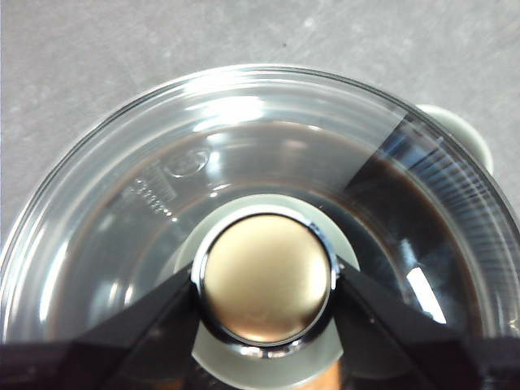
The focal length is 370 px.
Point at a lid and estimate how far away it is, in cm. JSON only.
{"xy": [219, 137], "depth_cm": 20.5}
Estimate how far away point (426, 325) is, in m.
0.076
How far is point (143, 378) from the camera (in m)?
0.064
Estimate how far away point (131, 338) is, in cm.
7.4
